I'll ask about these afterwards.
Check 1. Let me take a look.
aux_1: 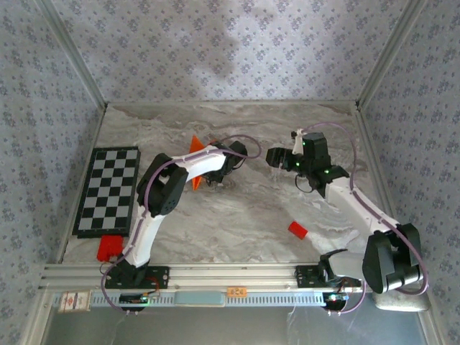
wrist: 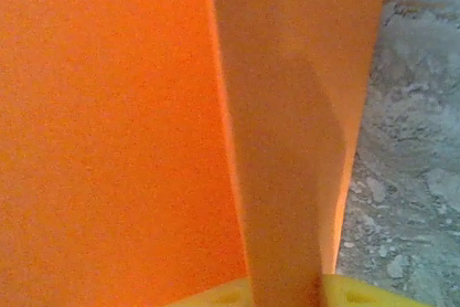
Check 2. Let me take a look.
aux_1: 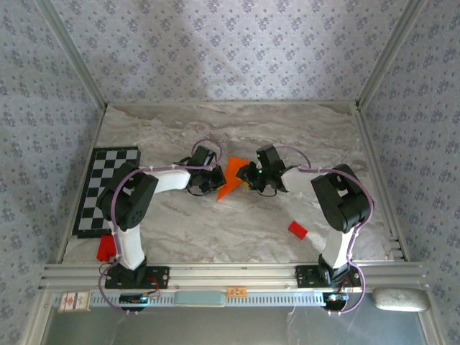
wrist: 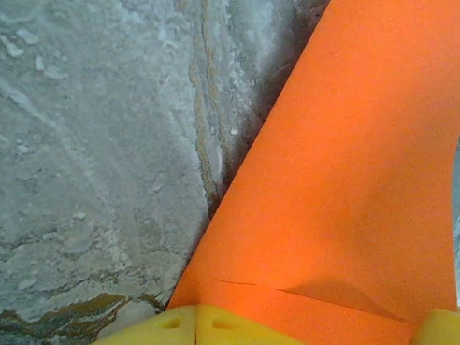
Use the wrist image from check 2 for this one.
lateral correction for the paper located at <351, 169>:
2 inches right.
